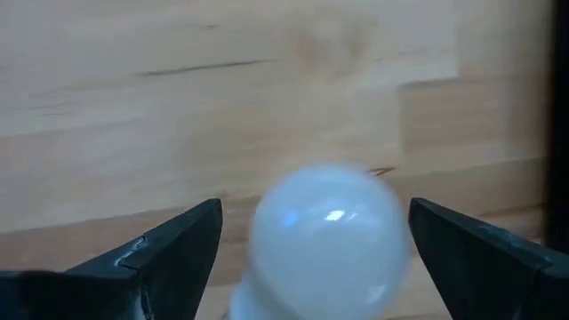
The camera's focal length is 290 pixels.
The sideways correction needed to align the end effector with the frosted white lightbulb @ 327,240 is 0.7 cm to the right.
Relative to the camera, the frosted white lightbulb @ 327,240 sits at a depth of 13.2 cm.
